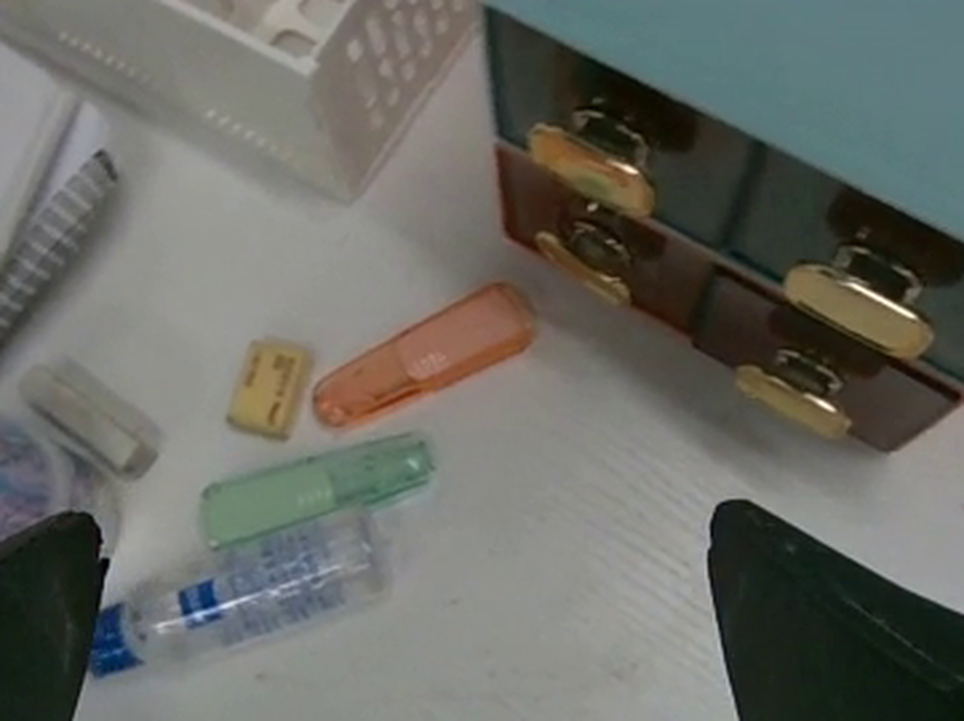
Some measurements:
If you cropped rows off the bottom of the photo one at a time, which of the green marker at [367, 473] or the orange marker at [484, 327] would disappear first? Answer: the green marker
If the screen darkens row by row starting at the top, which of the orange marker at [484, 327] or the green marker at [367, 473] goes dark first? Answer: the orange marker
